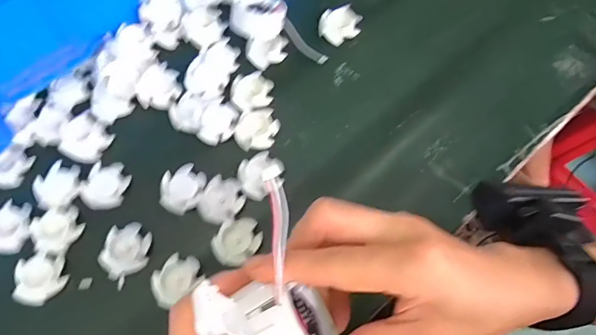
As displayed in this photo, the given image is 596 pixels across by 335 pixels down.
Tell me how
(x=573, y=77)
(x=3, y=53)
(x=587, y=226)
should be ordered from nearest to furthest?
(x=3, y=53) → (x=573, y=77) → (x=587, y=226)

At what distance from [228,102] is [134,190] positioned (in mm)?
124

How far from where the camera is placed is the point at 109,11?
406 mm

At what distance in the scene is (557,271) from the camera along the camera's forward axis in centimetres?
23.1

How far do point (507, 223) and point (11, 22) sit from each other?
427mm

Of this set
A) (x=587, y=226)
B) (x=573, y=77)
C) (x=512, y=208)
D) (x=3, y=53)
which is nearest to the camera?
(x=512, y=208)

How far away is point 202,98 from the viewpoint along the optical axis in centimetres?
40.7

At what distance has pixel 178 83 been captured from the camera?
412 millimetres

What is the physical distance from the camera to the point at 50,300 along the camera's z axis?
1.143 feet

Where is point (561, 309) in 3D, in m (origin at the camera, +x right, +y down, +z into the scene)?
(0.144, 0.078, 0.220)

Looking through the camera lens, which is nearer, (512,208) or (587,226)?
(512,208)

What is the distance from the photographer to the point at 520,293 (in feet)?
0.70

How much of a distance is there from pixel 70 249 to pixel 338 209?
280 millimetres

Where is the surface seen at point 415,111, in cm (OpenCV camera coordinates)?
(11.6, -5.5, 39.9)

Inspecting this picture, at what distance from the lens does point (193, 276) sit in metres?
0.34

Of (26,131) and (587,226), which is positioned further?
(587,226)

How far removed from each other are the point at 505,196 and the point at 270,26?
0.943ft

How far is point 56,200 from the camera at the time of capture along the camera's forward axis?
1.230 ft

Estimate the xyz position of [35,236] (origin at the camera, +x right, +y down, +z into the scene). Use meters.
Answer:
(-0.235, 0.061, 0.360)

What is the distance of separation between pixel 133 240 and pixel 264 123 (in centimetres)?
16.3

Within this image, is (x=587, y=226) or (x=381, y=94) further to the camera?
(x=587, y=226)

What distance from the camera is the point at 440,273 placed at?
18.5cm

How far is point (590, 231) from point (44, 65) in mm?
1140
